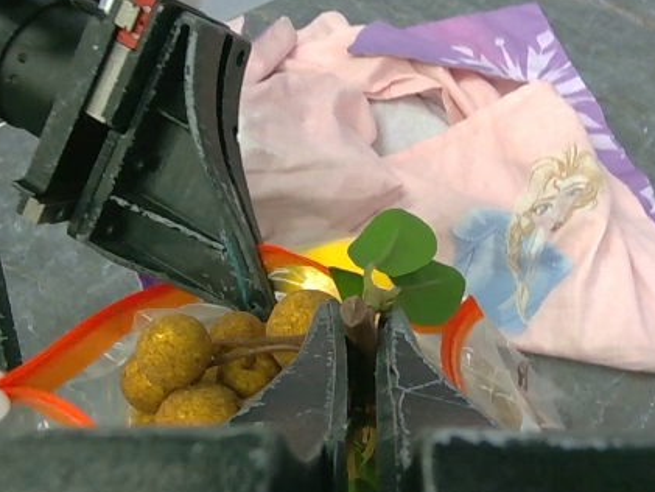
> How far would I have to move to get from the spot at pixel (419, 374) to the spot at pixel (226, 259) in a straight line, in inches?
6.4 inches
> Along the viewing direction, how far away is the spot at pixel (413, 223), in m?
0.175 metres
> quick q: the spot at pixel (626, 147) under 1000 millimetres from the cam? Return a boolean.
True
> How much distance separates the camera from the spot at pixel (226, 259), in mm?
249 millimetres
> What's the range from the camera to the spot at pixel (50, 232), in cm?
51.3 centimetres
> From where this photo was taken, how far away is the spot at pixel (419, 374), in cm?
9.8 centimetres
